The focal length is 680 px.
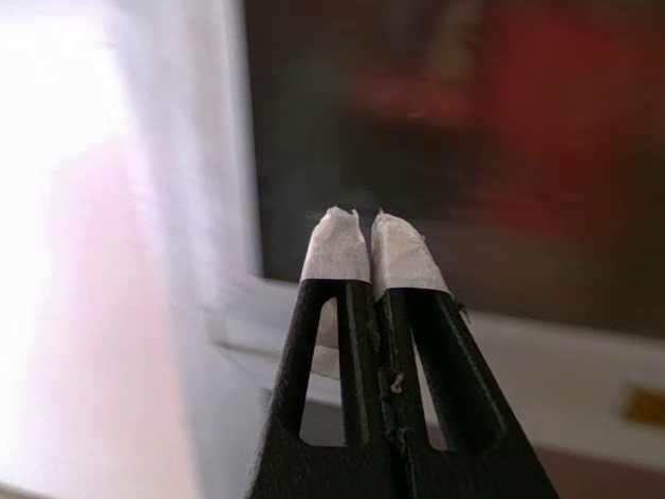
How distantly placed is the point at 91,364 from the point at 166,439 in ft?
0.515

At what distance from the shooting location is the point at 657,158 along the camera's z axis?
0.327 m

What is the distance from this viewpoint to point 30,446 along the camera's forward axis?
1067 millimetres

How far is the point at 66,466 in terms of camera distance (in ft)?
3.536

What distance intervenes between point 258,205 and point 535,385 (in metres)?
0.196

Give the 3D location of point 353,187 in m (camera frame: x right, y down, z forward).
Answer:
(0.010, -0.033, 0.369)

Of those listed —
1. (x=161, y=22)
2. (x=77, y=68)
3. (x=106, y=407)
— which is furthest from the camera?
(x=106, y=407)

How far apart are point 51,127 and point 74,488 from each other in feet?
2.308

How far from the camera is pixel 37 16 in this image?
0.601m

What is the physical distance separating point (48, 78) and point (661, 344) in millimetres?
562

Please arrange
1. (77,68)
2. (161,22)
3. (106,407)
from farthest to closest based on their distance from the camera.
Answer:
1. (106,407)
2. (77,68)
3. (161,22)

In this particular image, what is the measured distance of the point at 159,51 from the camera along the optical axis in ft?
1.105

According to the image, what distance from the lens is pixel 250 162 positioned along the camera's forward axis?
369 mm

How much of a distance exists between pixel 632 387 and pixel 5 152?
2.064 ft

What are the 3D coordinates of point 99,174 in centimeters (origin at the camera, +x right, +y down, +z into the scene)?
(-24.0, -7.6, 69.2)

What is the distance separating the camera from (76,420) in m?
0.982

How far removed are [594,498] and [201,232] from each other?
1.013 ft

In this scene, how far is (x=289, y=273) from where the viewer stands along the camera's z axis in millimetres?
408

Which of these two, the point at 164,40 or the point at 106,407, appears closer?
the point at 164,40

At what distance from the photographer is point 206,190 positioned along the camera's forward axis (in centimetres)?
38.2

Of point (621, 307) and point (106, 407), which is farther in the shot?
point (106, 407)

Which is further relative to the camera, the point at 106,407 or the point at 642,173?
the point at 106,407

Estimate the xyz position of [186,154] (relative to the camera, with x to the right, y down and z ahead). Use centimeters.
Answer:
(-8.0, -5.1, 37.0)
